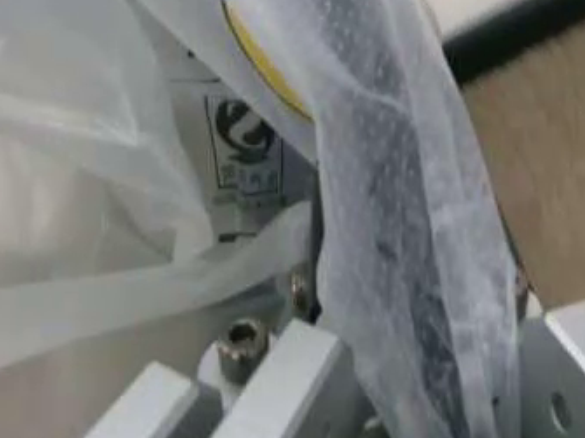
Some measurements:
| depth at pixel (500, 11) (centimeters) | 49.6 |
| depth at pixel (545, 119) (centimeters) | 48.0 |
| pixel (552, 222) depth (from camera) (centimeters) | 44.8 |
